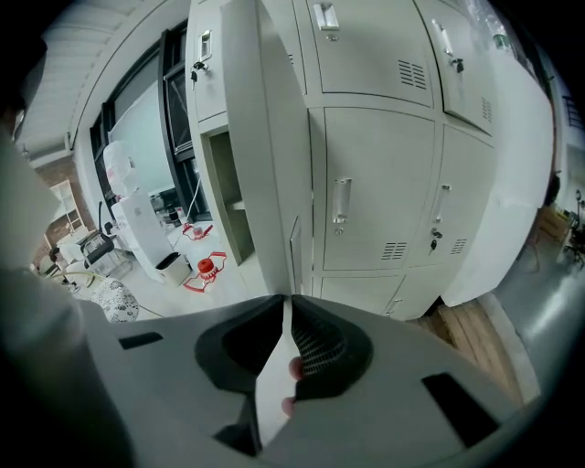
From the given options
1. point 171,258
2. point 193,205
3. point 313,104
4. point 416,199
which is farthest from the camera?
point 193,205

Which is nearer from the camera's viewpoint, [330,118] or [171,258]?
[330,118]

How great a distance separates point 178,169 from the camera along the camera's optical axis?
1039 mm

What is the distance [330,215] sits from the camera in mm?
322

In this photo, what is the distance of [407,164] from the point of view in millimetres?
233

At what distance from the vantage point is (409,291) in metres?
0.411

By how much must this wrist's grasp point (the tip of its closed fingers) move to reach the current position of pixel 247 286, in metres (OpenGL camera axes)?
(-0.166, -0.172, -0.404)

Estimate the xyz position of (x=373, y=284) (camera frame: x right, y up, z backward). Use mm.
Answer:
(285, -189, -415)

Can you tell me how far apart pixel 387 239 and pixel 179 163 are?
164.1 cm

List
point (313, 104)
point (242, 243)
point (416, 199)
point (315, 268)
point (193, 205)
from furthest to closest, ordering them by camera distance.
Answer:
point (193, 205) > point (242, 243) > point (315, 268) > point (416, 199) > point (313, 104)

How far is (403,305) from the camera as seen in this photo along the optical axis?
45.9cm

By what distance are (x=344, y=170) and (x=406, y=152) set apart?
15.1 centimetres

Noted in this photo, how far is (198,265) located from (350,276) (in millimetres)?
571

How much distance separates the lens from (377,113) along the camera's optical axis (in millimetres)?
198

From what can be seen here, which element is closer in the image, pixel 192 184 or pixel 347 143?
pixel 347 143

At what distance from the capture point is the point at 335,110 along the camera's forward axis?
0.211 metres

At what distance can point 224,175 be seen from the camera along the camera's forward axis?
0.375m

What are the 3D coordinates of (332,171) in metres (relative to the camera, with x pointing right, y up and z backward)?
(0.088, 0.125, -0.273)

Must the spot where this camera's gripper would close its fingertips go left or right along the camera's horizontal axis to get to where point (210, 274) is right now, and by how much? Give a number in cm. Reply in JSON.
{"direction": "left", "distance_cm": 32.0}

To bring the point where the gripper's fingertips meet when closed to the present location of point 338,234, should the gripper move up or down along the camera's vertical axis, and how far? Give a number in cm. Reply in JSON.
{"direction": "up", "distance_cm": 4.2}

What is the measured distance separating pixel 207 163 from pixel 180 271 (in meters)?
1.211

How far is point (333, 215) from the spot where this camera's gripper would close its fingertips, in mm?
257

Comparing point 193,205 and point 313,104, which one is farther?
point 193,205

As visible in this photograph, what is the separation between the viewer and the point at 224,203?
387 millimetres

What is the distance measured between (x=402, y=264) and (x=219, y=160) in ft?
2.093

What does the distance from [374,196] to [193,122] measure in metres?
0.475

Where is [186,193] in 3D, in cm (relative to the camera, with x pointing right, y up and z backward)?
(-104.2, 36.7, -115.1)
